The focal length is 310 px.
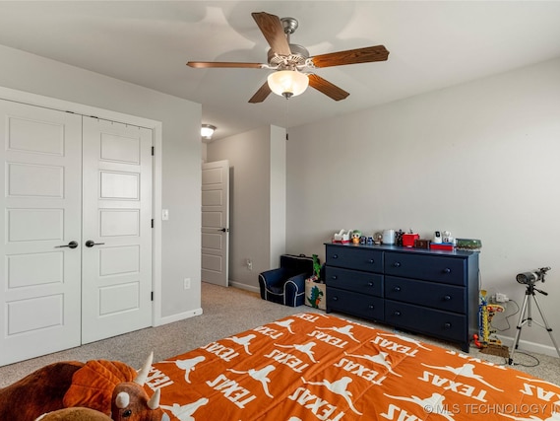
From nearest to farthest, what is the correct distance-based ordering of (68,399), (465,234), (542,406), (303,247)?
(68,399)
(542,406)
(465,234)
(303,247)

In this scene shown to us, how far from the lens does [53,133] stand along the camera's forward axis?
2.76 m

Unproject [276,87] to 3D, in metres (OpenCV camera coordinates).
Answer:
(-0.02, -0.80, 1.99)

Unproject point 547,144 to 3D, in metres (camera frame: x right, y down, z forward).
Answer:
(2.34, -0.58, 2.61)

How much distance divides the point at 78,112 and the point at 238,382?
286 cm

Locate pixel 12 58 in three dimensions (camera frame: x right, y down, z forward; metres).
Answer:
(-2.19, -1.24, 2.57)

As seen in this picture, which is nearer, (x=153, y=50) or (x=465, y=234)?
(x=153, y=50)

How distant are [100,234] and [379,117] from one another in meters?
3.33

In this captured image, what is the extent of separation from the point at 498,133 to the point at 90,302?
4.21 m

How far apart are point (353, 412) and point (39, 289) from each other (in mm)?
2850

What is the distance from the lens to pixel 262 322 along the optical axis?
3429 mm

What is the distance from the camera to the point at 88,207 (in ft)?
9.67

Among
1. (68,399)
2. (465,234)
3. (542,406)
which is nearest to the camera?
(68,399)

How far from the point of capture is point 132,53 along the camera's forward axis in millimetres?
2610

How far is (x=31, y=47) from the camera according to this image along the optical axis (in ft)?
8.40

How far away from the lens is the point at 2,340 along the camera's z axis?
2523mm

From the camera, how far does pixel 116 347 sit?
9.37ft

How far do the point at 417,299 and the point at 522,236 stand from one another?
1.09 metres

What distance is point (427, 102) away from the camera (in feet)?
10.9

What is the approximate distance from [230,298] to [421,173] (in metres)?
3.03

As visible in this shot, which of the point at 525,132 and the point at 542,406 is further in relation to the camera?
the point at 525,132

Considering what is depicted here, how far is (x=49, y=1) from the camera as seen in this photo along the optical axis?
78.8 inches

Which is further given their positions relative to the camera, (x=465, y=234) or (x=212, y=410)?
(x=465, y=234)
